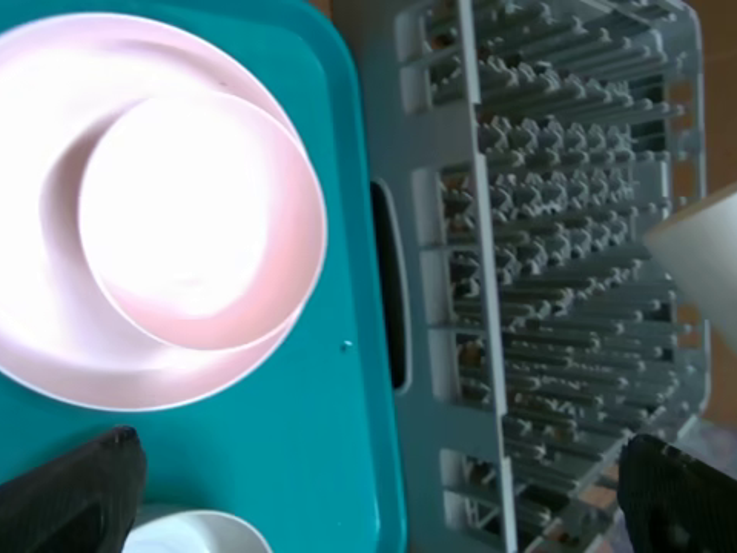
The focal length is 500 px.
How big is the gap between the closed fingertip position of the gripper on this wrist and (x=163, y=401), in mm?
184

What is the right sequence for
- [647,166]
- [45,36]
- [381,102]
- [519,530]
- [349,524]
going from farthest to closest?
[647,166] → [519,530] → [349,524] → [381,102] → [45,36]

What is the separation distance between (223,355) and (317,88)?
0.18m

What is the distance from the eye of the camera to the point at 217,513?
261 mm

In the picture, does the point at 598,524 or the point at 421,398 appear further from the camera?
the point at 598,524

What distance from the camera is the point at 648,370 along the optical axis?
0.62 meters

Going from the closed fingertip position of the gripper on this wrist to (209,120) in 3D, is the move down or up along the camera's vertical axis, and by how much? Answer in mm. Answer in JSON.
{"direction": "up", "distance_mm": 111}

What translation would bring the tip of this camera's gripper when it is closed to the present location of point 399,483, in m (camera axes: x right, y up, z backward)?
(0.022, -0.119, -0.273)

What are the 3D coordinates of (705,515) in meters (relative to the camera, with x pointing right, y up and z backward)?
(0.049, -0.034, -0.069)

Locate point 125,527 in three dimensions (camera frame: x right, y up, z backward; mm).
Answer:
(-44, -45, -90)

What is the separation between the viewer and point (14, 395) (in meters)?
0.22

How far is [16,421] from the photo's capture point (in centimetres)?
22.2

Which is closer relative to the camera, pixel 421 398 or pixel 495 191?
pixel 421 398

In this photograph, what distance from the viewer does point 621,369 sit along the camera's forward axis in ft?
1.67

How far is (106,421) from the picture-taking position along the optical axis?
0.810 feet

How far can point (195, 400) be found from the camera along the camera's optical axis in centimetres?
25.4

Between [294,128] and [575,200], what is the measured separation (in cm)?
34.8

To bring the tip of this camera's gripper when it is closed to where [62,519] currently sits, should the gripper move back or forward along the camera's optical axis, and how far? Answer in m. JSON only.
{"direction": "back", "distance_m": 0.022}

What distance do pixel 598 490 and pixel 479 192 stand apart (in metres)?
0.35

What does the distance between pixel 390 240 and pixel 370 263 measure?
21mm

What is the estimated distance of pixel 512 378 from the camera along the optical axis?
43.8cm

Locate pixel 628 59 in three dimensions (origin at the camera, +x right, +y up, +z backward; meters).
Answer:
(0.269, 0.224, -0.503)

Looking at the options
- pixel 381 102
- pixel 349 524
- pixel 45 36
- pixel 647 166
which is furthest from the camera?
pixel 647 166

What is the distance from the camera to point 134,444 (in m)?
0.09

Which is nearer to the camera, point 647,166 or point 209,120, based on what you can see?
point 209,120

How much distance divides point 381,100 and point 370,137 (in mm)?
25
